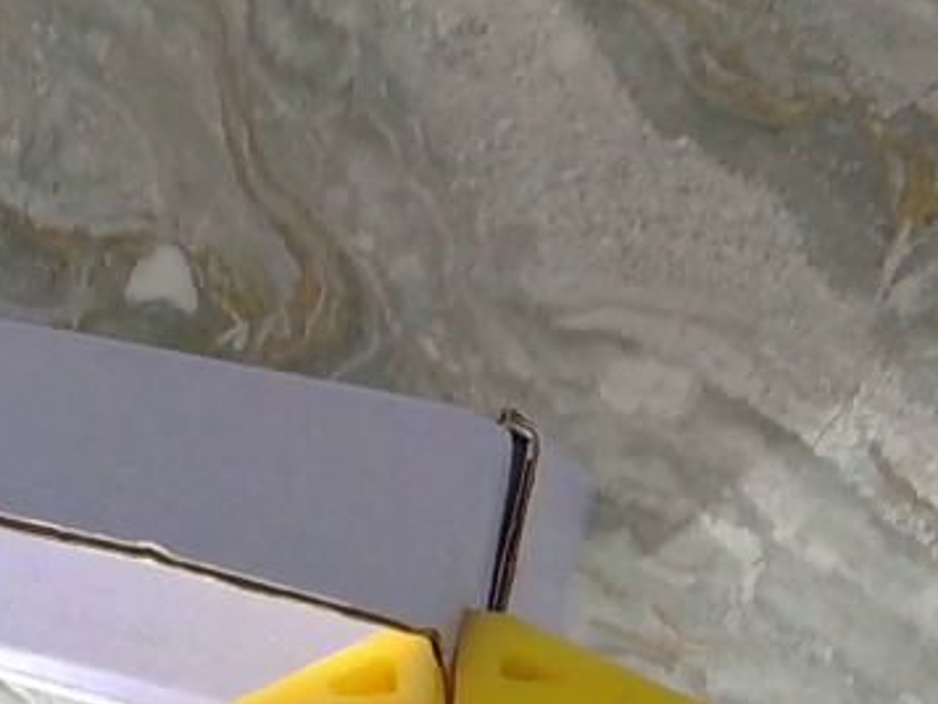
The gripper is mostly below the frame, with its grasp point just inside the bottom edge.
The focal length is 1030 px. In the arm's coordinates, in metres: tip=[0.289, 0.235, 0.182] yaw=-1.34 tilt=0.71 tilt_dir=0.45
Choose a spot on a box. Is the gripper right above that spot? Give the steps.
Box: at (130, 526)
Spot straight below the gripper: (569, 593)
Offset right in the picture ≈ -0.034 m
Offset up in the picture ≈ 0.014 m
Picture right, in the arm's axes = (cos(yaw), sin(yaw)) = (cos(-1.34), sin(-1.34)) = (0.229, -0.973)
Picture up, in the arm's axes = (-sin(yaw), cos(yaw)) = (0.973, 0.229)
Move = offset right × picture right + offset up × picture up = -0.034 × (0.229, -0.973) + 0.014 × (0.973, 0.229) = (0.006, 0.036) m
Goal = tip + move = (0.289, 0.235) + (0.006, 0.036) = (0.295, 0.271) m
Length of the move = √(0.006² + 0.036²) = 0.036 m
Lined up (within 0.02 m)? 0.036 ≥ 0.02, so no
